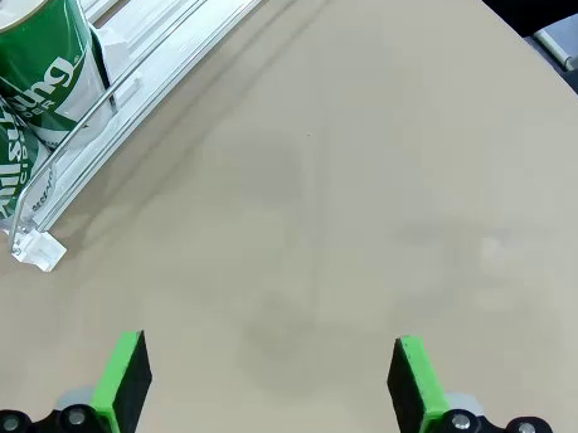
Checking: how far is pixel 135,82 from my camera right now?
26.2 centimeters
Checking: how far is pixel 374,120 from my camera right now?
29.7 centimeters
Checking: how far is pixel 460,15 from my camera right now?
33.1 centimeters
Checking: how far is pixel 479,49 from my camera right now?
32.9 centimeters
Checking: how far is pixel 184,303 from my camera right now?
25.4 centimeters
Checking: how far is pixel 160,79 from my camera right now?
26.7 centimeters
